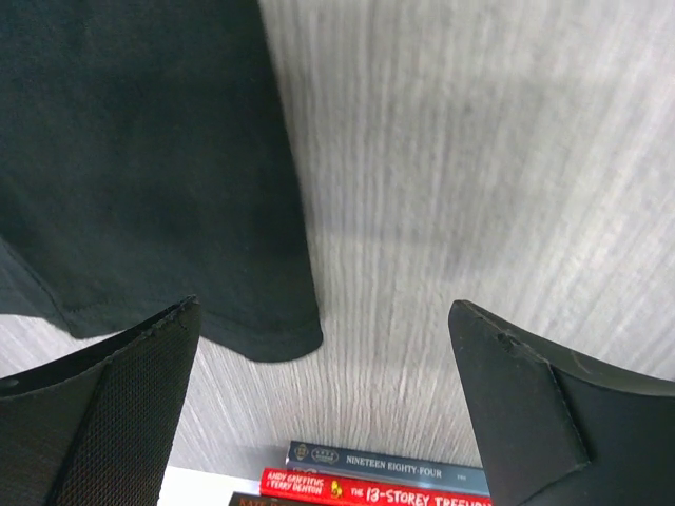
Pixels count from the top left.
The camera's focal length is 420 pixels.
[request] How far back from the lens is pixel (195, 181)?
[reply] 13.9 centimetres from the camera.
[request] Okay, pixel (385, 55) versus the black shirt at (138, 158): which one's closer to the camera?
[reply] Pixel (385, 55), it seems.
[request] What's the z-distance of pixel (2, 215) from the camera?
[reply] It's roughly 16.5 centimetres from the lens.
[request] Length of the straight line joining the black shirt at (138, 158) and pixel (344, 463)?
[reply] Just about 24.2 centimetres.
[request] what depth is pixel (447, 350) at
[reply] It's about 19.4 centimetres away.
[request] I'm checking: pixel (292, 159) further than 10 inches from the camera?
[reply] no
